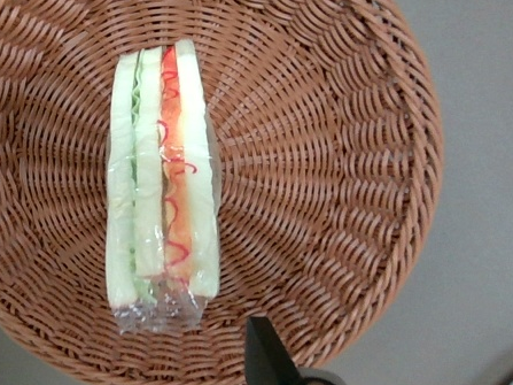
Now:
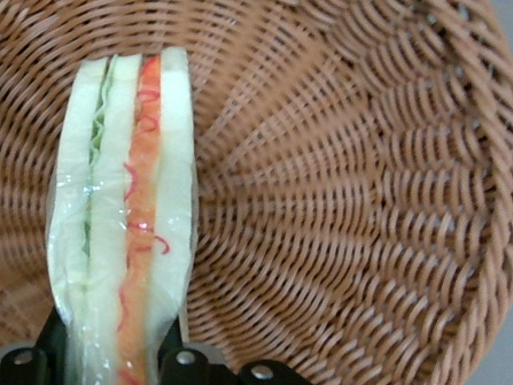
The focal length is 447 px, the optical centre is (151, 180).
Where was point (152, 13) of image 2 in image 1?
[156, 23]
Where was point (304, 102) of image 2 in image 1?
[276, 79]
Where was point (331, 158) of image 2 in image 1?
[300, 119]
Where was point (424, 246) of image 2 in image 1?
[374, 177]
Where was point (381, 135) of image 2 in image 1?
[336, 98]
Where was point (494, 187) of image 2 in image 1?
[411, 125]
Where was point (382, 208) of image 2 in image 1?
[344, 154]
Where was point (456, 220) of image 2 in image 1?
[392, 152]
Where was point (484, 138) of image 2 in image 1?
[401, 90]
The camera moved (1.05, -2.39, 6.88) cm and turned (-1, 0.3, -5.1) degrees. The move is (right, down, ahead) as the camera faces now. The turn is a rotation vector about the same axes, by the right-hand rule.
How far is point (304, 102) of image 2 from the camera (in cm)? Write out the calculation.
In image 1: (276, 79)
Lens distortion: small
Without the rotation = (276, 79) rotated by (1, -0.3, 5.1) degrees = (283, 82)
Shift in x = 283 − 304 = -21 px
Pixels from centre = 283 − 151 = 132 px
Depth = (focal length × move right − pixels from centre × move ahead) ÷ shift = (447 × 1.05 − 132 × 6.88) ÷ (-21) = (469.35 − 908.16) ÷ (-21) = -438.81 ÷ (-21) = 20.9 cm
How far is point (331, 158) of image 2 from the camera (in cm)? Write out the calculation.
In image 1: (300, 119)
Lens distortion: small
Without the rotation = (300, 119) rotated by (1, -0.3, 5.1) degrees = (303, 125)
Shift in y = 125 − 158 = -33 px
Pixels from centre = 125 − 180 = -55 px
Depth = (focal length × move down − pixels from centre × move ahead) ÷ shift = (447 × (-2.39) − (-55) × 6.88) ÷ (-33) = (-1068.33 − (-378.4)) ÷ (-33) = -689.93 ÷ (-33) = 20.9 cm
